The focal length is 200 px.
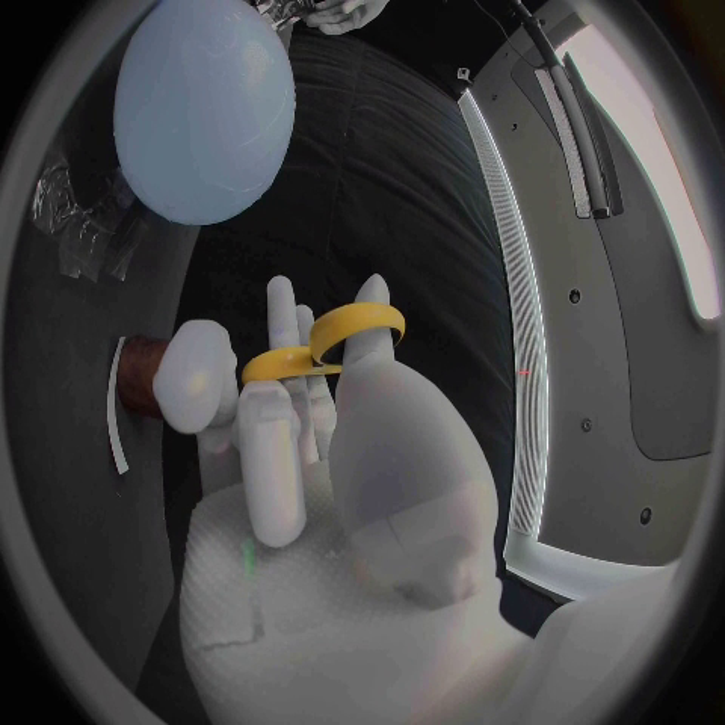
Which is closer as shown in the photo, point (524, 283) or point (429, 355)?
point (429, 355)

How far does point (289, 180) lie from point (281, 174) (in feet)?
0.147

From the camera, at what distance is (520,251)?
3.721 ft

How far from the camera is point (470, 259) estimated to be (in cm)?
107.4

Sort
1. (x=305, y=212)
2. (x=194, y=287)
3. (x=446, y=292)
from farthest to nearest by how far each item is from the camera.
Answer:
(x=446, y=292), (x=305, y=212), (x=194, y=287)

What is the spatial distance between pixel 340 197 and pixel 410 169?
57.0 cm

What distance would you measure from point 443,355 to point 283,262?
0.744 m

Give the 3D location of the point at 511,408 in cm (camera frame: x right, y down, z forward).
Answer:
(96.9, 23.6, 105.0)

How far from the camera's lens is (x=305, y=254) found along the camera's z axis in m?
0.705

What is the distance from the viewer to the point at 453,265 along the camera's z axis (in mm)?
1000

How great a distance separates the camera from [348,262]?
2.504ft

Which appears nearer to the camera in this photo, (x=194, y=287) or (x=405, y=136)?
(x=194, y=287)

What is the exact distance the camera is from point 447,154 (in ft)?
4.059

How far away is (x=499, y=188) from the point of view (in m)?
1.274

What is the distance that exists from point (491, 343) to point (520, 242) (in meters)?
0.776

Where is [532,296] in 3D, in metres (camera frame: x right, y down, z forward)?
(1.195, -0.357, 1.055)

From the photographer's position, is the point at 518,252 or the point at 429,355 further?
the point at 518,252

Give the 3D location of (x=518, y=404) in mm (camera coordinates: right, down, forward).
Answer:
(1054, 221, 1069)

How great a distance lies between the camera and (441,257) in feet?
3.185

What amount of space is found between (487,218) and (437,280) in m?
0.926

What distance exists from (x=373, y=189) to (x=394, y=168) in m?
0.262

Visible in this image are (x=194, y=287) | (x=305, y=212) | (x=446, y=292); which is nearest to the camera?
(x=194, y=287)

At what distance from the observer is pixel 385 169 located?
0.930 meters
